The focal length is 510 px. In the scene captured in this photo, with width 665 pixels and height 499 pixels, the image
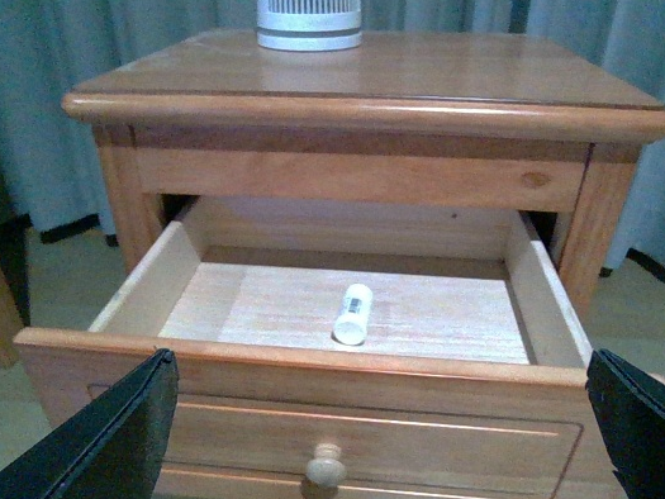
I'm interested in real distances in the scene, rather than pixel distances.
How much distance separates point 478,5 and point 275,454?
0.84m

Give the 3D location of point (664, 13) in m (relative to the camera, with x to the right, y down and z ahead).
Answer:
(0.575, -0.410, 0.864)

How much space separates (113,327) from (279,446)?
0.15 meters

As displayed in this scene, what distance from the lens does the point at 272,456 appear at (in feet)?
1.07

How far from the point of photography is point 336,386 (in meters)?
0.29

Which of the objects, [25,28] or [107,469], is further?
[25,28]

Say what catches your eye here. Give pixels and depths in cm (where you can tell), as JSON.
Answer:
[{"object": "medicine bottle", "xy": [352, 313], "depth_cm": 47.7}, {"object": "small round knob", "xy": [326, 464], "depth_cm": 31.4}, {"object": "drawer", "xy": [251, 364], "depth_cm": 28.4}, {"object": "nightstand", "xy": [441, 77]}]

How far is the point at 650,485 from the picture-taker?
0.271ft

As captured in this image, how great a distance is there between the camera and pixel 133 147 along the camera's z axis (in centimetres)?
44.8

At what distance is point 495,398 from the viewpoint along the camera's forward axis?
11.03 inches

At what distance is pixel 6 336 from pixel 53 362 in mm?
671

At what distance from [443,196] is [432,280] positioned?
0.12 meters

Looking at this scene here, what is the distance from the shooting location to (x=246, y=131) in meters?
0.42

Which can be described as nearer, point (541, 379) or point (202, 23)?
point (541, 379)

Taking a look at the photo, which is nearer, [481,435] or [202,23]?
[481,435]

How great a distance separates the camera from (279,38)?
0.60m

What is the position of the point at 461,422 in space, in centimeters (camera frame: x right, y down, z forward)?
(7.6, 10.2, 29.3)

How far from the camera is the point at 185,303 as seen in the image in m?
0.50
